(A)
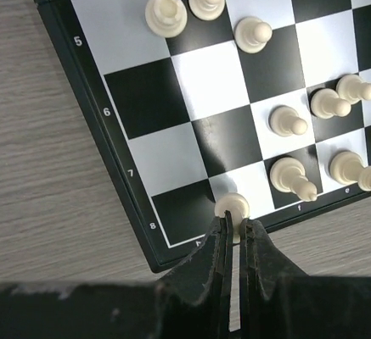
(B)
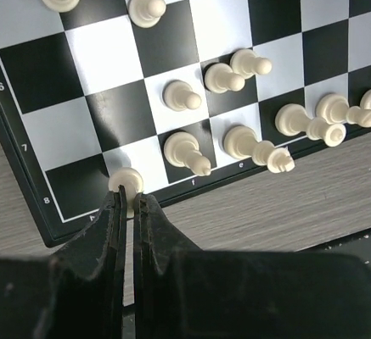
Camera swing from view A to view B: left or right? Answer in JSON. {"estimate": "right"}
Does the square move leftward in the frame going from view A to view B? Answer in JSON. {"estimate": "yes"}
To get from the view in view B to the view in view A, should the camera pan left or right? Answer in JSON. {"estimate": "left"}
